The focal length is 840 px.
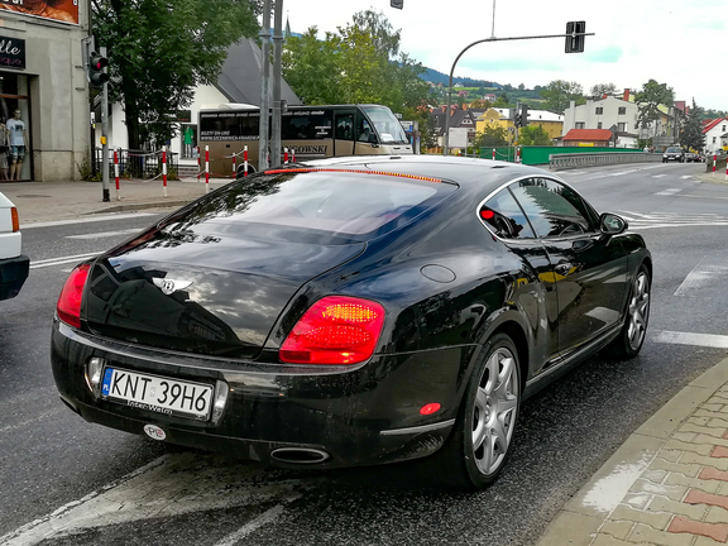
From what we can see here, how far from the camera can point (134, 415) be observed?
3265 millimetres

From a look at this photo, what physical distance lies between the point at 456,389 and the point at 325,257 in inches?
29.8

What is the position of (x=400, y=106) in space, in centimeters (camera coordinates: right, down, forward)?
(323, -1491, 7499)

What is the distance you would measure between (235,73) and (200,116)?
2498 cm

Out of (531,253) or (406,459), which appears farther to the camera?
(531,253)

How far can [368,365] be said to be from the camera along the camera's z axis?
3.09 meters

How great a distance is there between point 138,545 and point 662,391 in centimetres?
360

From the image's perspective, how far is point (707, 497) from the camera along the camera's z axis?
3.57m

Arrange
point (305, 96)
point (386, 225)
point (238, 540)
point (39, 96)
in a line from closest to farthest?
point (238, 540)
point (386, 225)
point (39, 96)
point (305, 96)

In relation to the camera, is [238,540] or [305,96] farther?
[305,96]

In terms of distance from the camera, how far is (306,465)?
3132mm

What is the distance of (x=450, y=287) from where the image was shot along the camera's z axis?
346cm

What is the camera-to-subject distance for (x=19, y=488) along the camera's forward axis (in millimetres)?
3566

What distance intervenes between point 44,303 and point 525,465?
4.98 metres

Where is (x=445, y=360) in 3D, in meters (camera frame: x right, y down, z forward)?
(0.33, 0.35, 3.34)

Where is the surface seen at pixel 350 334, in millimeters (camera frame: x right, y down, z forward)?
(-49, 228, 3103)

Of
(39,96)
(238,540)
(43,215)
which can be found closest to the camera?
(238,540)

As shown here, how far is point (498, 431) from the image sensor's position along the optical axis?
12.4 ft

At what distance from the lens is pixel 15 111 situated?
24.0 m

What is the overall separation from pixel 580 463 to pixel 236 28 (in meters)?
28.2

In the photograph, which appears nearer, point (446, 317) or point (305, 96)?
point (446, 317)

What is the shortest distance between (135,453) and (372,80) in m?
59.9

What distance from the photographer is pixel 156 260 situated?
344 centimetres
